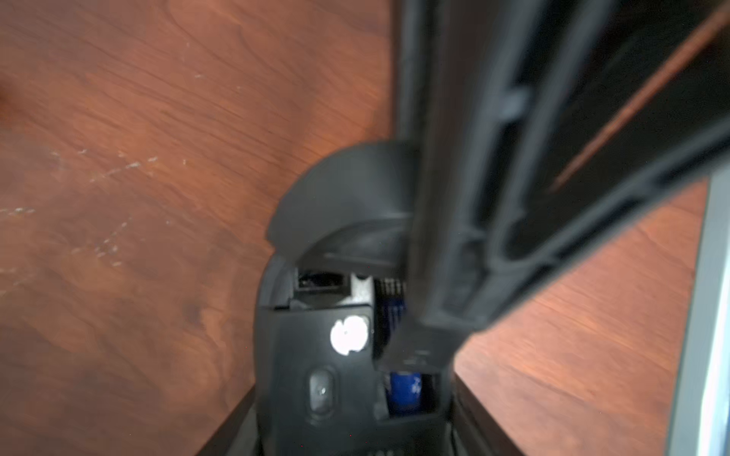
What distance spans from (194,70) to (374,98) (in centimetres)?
8.0

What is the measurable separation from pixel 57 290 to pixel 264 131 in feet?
0.310

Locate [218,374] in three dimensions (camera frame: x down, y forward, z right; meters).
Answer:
(0.050, 0.096, -0.053)

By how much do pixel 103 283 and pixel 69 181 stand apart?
41 mm

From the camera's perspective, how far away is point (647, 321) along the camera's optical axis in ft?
0.400

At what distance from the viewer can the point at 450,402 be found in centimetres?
7.0

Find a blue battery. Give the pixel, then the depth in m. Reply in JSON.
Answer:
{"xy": [405, 388], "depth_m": 0.069}

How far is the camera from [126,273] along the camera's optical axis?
9.7 centimetres

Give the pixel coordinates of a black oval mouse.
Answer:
(300,355)

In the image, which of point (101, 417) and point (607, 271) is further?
point (607, 271)

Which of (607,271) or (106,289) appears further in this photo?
(607,271)

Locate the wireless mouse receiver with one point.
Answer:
(315, 280)

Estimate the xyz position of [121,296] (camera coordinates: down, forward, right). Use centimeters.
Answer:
(2.3, 9.6, -9.0)

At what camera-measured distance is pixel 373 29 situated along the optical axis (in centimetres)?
12.6

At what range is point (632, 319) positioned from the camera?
0.397 ft

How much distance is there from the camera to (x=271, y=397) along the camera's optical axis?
62mm

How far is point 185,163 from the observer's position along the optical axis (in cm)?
10.6

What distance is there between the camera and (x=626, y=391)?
11.5 centimetres

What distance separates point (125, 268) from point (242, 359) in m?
0.056
